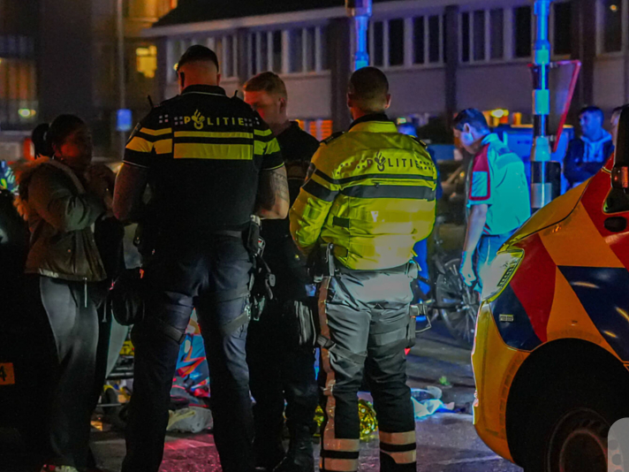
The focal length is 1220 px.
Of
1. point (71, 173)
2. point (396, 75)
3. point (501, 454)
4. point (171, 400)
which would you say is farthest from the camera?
point (396, 75)

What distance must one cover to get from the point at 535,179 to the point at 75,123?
13.1 ft

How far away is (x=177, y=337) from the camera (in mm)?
5564

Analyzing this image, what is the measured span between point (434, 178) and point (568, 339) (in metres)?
1.32

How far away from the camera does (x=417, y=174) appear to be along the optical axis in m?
5.69

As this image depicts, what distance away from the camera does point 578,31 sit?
3740cm

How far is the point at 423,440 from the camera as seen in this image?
294 inches

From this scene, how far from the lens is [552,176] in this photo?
9.13 meters

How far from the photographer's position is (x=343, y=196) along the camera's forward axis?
5.60 meters

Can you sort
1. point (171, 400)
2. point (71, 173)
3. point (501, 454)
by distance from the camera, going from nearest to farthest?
point (501, 454), point (71, 173), point (171, 400)

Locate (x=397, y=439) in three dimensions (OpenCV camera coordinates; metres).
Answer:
(0.39, 0.97, 5.81)

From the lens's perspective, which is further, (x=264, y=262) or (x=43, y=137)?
(x=43, y=137)

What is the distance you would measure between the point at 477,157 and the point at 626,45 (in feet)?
86.2

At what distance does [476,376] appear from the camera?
5.38m

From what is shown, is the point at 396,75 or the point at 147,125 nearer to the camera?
the point at 147,125

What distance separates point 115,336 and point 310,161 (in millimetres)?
1674

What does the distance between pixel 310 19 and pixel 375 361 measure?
40.6 metres

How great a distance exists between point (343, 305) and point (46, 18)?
58.9 m

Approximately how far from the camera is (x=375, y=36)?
44.6 metres

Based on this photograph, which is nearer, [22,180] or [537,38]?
[22,180]

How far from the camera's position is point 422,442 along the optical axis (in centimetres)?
742

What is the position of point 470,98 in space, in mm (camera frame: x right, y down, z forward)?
(5214, -4595, 40878)

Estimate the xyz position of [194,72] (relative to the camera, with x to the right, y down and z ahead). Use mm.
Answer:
(-541, -741, 5577)
